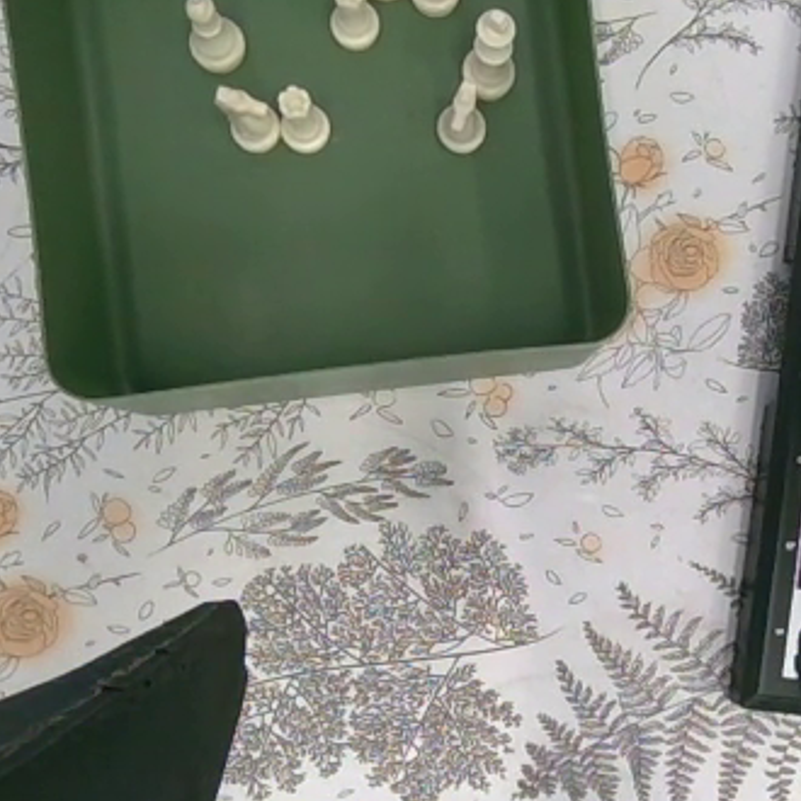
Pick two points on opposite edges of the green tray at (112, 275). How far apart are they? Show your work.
True span ≈ 19.0 cm
Edge pixels: (25, 169), (601, 102)
Apparent span = sqrt((601 - 25)^2 + (169 - 102)^2) = 580 px
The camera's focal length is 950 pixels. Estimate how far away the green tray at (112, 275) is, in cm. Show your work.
Depth = focal length * true span / apparent span = 950 * 19.0 / 580 = 31.1 cm
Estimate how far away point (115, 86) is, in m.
0.345
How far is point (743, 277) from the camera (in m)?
0.364
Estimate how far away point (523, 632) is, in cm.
35.7
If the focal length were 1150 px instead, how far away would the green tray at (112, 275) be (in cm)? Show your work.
Depth = focal length * true span / apparent span = 1150 * 19.0 / 580 = 37.7 cm
